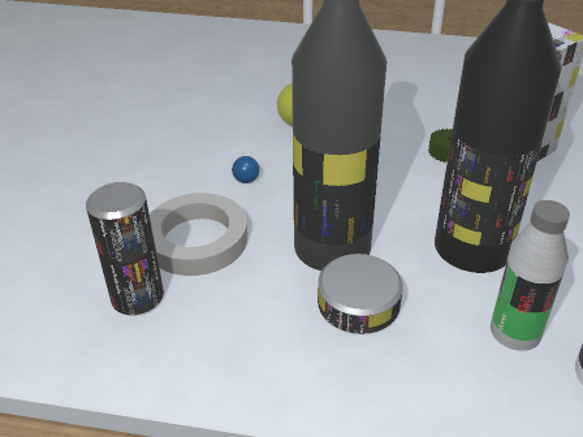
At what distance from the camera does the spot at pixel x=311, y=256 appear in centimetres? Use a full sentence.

Relative to the camera, the spot at pixel x=311, y=256 sits at a depth of 69.8 centimetres.

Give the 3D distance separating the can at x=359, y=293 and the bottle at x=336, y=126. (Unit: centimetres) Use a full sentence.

The distance separating the can at x=359, y=293 and the bottle at x=336, y=126 is roughly 16.6 centimetres.

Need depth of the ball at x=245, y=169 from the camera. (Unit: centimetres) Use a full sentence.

From the viewpoint of this photo, the ball at x=245, y=169 is 80.4 centimetres away.

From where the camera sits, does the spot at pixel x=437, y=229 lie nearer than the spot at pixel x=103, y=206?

no

